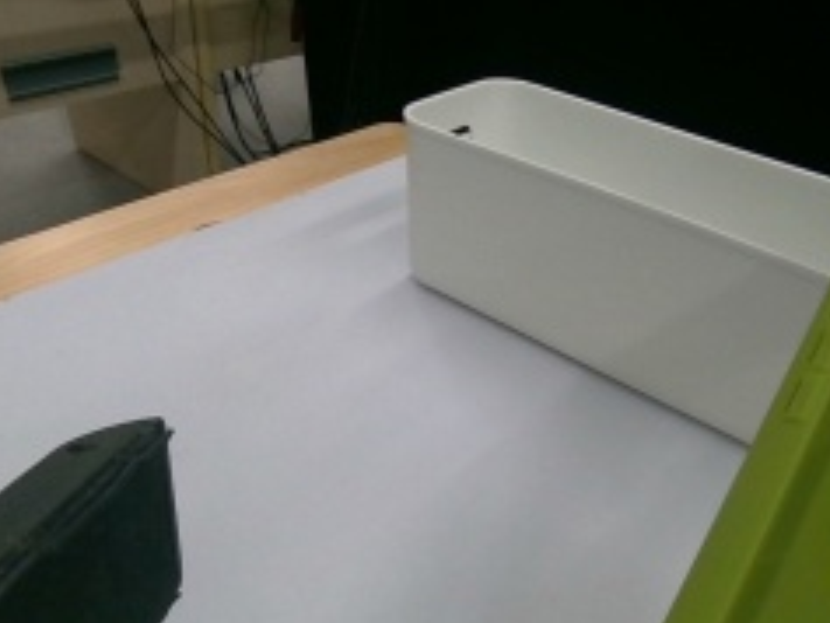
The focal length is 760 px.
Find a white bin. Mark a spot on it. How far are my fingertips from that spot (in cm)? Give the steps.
Where the fingertips would meet: pixel (499, 456), depth ≈ 11.4 cm
White bin: pixel (642, 243), depth ≈ 32.2 cm
Forward = object depth - fingertip depth = 32.2 - 11.4 = 20.8 cm
Right of the fingertips ≈ 7.8 cm
Down from the fingertips ≈ -7.7 cm
Straight-line distance = √(forward² + right² + down²) = √(20.8² + 7.8² + (-7.7)²) = 23.5 cm
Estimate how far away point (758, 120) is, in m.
0.93
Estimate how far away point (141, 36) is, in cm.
144.9
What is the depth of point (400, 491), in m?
0.31
